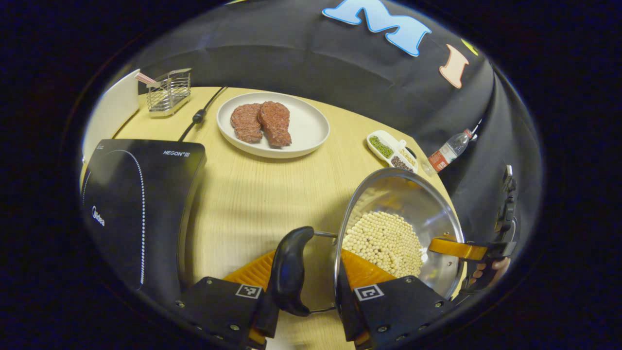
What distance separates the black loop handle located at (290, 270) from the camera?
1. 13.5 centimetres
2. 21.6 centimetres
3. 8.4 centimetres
3

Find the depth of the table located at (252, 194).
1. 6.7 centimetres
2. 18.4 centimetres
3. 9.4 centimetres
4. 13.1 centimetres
2

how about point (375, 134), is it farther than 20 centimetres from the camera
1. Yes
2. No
1

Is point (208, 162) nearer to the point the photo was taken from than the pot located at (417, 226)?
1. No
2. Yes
2

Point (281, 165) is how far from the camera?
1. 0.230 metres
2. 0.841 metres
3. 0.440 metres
1

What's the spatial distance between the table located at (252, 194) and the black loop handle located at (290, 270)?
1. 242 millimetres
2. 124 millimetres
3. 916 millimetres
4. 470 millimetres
2

